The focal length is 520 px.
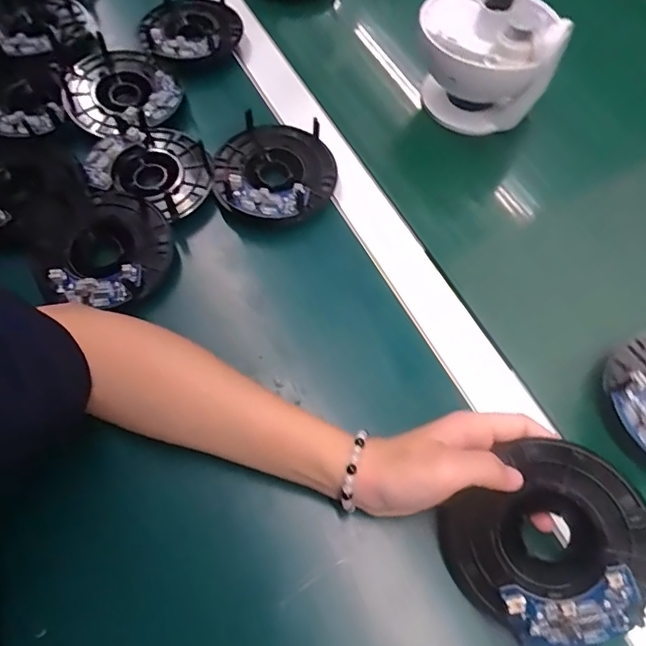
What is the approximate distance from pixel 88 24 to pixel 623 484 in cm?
61.7

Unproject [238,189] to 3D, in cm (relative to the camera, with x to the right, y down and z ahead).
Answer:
(-6.7, -10.6, 41.2)

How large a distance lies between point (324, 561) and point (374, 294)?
186 mm

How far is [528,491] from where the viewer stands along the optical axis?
29.4 centimetres

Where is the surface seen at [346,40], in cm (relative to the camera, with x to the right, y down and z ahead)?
(5.5, -68.2, 124.4)

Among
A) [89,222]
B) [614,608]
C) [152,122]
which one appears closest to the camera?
[614,608]

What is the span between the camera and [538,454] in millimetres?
294

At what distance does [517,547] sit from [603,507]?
5.1 centimetres

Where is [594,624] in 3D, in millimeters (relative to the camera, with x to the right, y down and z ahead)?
(138, 153, 265)

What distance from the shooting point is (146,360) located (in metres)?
0.306

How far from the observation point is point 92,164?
0.422m

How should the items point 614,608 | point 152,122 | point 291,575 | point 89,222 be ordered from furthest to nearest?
point 152,122
point 89,222
point 291,575
point 614,608

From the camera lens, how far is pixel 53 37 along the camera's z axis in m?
0.515

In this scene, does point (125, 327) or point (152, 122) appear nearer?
point (125, 327)

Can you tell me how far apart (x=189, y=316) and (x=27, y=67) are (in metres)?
0.310

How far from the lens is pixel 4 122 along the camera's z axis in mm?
446

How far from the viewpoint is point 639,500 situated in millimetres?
274

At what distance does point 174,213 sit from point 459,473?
299 mm

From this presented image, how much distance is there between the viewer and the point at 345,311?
38.8 centimetres

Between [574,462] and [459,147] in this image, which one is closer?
[574,462]

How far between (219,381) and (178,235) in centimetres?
16.7

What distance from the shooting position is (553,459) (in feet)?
0.956
